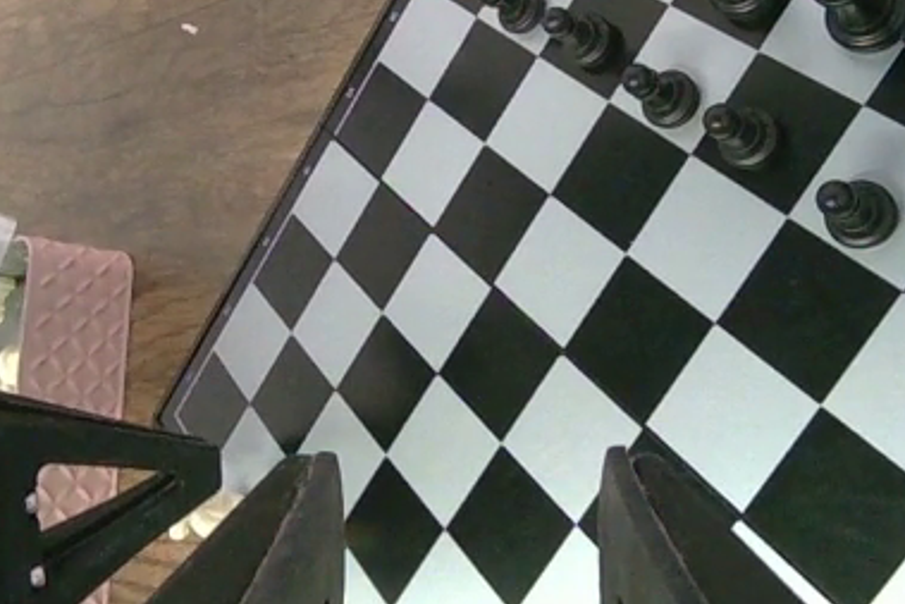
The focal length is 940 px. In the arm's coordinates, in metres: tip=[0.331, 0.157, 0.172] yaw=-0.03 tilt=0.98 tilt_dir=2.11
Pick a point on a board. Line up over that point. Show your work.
Board: pixel (502, 280)
Going straight down, the gripper lands at: (884, 507)
Gap right in the image ≈ -0.099 m
Gap up in the image ≈ 0.063 m
Image right, in the arm's axes = (cos(yaw), sin(yaw)) = (cos(-0.03), sin(-0.03)) = (1.000, -0.030)
Image up, in the arm's axes = (-sin(yaw), cos(yaw)) = (0.030, 1.000)
Move = gap right · image right + gap up · image up = -0.099 · (1.000, -0.030) + 0.063 · (0.030, 1.000) = (-0.097, 0.066) m
New position = tip + move = (0.331, 0.157) + (-0.097, 0.066) = (0.234, 0.223) m
Length of the move = √((-0.097)² + 0.066²) = 0.117 m
Lined up already (within 0.02 m)? 0.117 ≥ 0.02, so no
